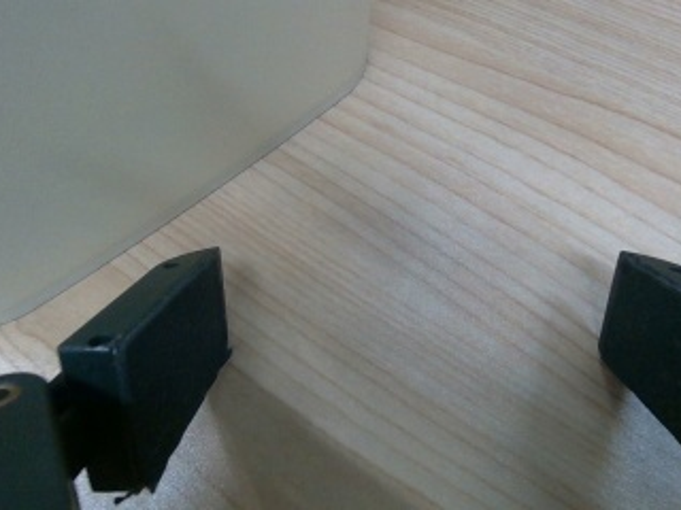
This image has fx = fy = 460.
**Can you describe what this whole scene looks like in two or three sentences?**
Two dark gripper fingers reach in from the left and right edges, held apart over a pale wood-grain surface. In the upper left is the smooth, plain side of a large off-white or beige object with a rounded corner. Nothing is held between the fingers.

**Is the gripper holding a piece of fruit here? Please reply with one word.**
No

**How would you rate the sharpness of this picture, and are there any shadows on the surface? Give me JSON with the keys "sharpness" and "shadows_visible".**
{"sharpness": "slightly soft", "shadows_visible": true}

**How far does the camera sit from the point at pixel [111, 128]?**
90 millimeters.

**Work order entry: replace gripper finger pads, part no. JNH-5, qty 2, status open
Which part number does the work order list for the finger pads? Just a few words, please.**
Part no. JNH-5

